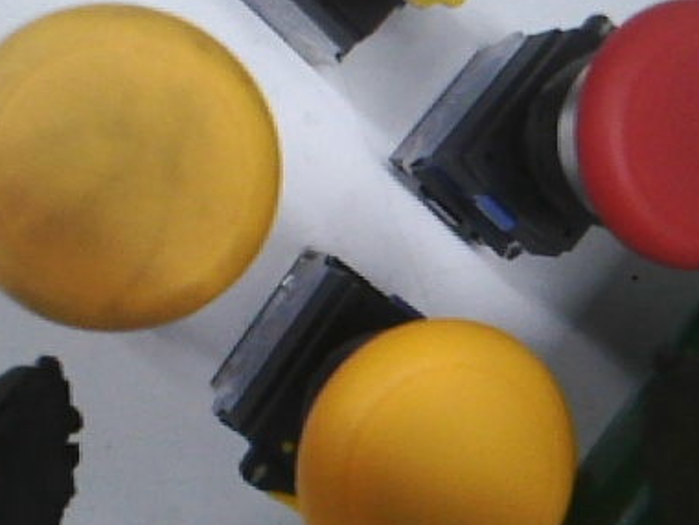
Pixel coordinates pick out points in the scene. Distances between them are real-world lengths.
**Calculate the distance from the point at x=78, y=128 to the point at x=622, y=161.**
7.1 cm

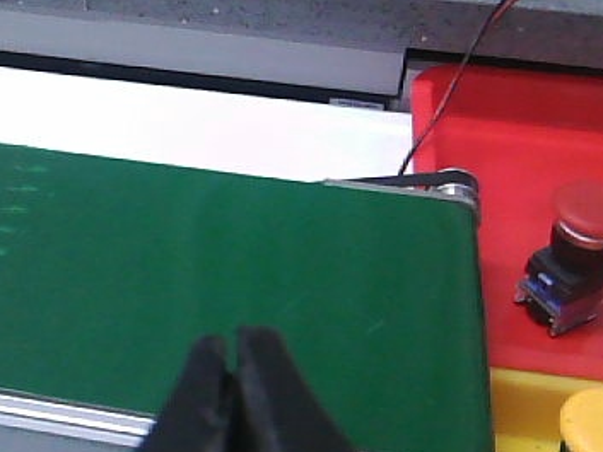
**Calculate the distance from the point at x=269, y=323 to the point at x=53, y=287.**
9.6 cm

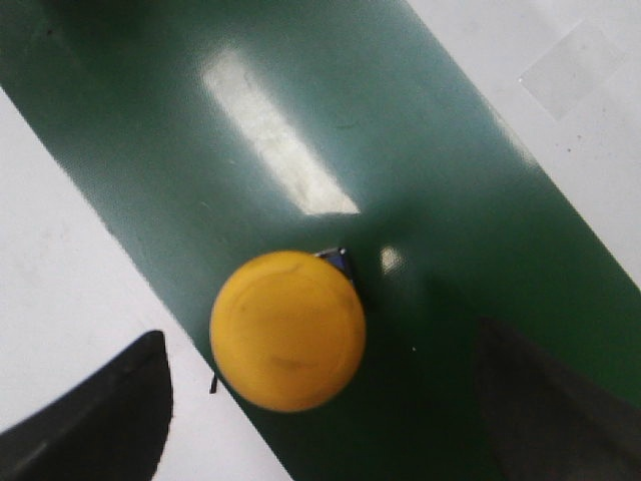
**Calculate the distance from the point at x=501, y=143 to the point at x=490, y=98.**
8.0 cm

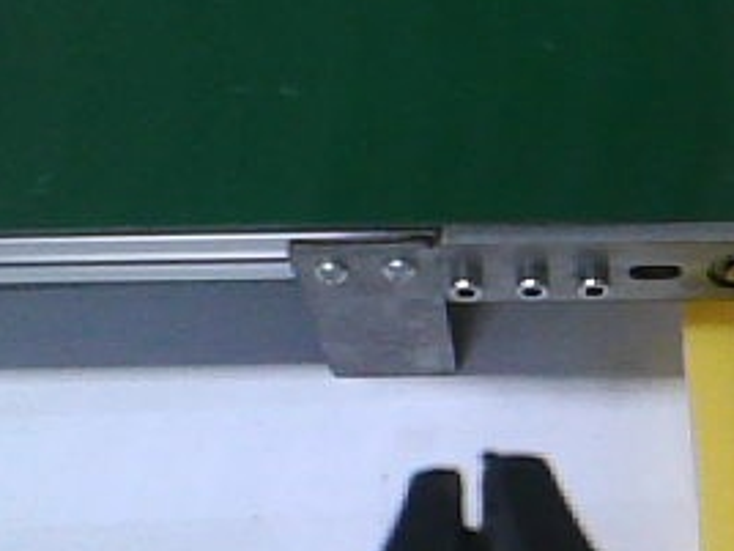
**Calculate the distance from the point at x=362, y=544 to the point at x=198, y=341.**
7.3 cm

